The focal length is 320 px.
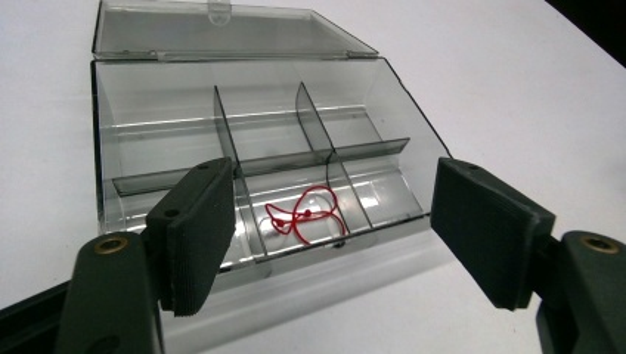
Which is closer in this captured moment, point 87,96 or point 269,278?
point 269,278

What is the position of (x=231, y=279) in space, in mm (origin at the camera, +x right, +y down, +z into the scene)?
(-34, 43, 134)

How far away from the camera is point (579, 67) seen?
1.406 ft

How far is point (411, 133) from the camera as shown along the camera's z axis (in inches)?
8.53

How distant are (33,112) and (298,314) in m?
0.190

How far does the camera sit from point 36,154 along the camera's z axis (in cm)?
17.2

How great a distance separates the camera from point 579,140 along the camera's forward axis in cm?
32.3

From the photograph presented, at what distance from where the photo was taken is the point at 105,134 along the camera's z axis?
0.150 meters

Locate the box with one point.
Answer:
[253, 140]

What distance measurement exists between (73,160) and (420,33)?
1.126ft

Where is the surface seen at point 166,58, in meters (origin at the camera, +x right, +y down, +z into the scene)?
(-0.081, -0.066, 0.177)

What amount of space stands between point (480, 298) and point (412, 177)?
8.5 cm

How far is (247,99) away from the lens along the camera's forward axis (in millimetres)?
230

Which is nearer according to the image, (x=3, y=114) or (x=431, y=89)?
(x=3, y=114)

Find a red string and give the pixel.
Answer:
(301, 214)

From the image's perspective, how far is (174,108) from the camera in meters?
0.210

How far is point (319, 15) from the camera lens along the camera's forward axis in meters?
0.310

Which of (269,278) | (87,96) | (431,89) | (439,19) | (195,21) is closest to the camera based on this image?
(269,278)
